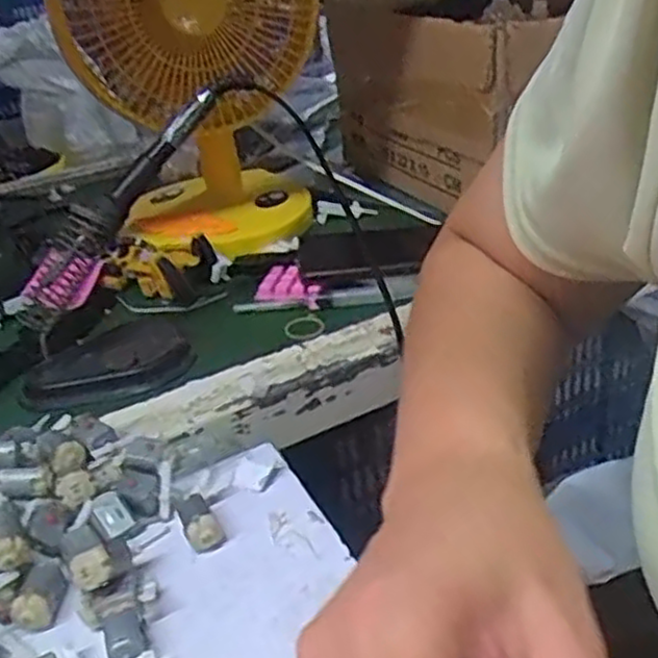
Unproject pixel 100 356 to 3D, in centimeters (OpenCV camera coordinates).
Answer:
(-15.9, 1.9, 55.4)

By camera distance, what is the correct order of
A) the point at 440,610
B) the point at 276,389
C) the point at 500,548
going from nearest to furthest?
the point at 440,610 < the point at 500,548 < the point at 276,389

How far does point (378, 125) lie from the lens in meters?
0.828

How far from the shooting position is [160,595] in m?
0.393

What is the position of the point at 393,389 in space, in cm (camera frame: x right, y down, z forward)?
(4.6, 4.3, 55.3)

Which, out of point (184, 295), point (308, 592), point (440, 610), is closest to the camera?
point (440, 610)

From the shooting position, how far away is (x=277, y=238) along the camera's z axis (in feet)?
2.374

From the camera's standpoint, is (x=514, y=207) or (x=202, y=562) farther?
(x=202, y=562)

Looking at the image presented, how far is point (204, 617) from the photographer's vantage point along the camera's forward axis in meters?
0.377

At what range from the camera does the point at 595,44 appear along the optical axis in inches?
10.17

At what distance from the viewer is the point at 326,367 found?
1.714 ft

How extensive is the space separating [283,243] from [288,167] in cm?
19.4

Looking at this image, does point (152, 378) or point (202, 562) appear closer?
point (202, 562)

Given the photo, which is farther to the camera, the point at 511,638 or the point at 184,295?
the point at 184,295

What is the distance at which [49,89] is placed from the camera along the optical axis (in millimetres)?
2299

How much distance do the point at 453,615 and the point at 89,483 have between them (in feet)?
0.936

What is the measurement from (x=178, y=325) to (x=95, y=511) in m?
0.212

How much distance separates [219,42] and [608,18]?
1.384 ft

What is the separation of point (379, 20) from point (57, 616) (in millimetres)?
729

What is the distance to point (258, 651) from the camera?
14.14 inches

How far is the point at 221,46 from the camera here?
620 mm

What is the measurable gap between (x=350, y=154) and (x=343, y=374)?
43.4 centimetres

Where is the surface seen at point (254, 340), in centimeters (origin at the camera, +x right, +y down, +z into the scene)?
(-5.4, 0.8, 57.2)
